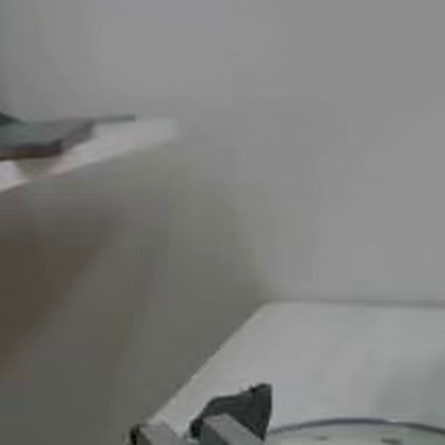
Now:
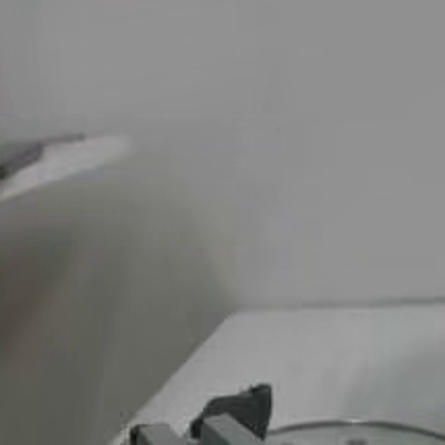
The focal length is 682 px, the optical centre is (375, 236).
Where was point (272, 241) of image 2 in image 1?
[310, 232]
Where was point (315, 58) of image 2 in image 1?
[366, 52]
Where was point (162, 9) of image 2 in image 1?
out of view
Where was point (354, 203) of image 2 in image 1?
[395, 200]
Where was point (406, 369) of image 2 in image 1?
[440, 370]
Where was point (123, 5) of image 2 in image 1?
out of view
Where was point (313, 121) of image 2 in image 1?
[360, 115]
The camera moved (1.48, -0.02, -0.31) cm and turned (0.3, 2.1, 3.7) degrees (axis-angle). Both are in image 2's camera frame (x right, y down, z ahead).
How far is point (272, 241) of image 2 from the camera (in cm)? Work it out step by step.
Same point in image 1: (310, 232)
Lens distortion: small
Corrected for the turn = (310, 232) rotated by (-0.3, -2.1, -3.7) degrees = (285, 241)
Shift in x = 285 - 272 = 13 px
Pixels from centre = 285 - 375 = -90 px
Depth = (focal length · move right - pixels from centre · move ahead) / shift = (682 · 1.48 - (-90) · (-0.31)) / 13 = (1009.36 - 27.9) / 13 = 981.46 / 13 = 75.5 cm
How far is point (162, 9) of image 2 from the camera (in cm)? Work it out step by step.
Same point in image 1: out of view, so can't triangulate
Depth ≈ 70.0 cm
